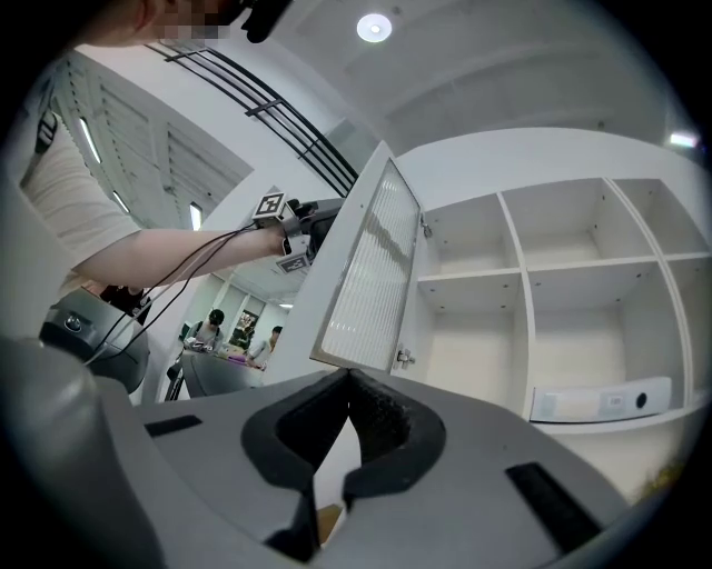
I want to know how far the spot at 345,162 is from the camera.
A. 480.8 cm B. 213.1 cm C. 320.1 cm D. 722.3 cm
B
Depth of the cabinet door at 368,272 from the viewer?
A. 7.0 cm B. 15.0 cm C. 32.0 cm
C
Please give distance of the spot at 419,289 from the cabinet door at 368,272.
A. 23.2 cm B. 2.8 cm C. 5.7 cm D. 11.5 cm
A
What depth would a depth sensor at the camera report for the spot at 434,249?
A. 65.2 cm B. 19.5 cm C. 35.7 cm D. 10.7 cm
A
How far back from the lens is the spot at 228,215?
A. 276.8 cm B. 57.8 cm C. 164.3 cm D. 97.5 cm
D
